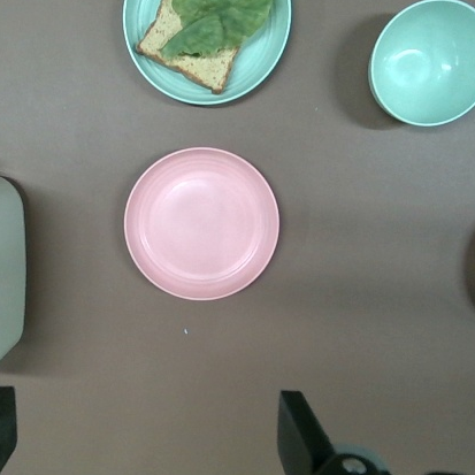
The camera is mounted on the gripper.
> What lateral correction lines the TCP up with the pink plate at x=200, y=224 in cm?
Right 4.2 centimeters
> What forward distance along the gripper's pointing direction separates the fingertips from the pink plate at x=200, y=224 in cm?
Approximately 43.7 centimeters
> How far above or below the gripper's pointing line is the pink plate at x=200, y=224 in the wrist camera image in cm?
Up 5.3 centimeters
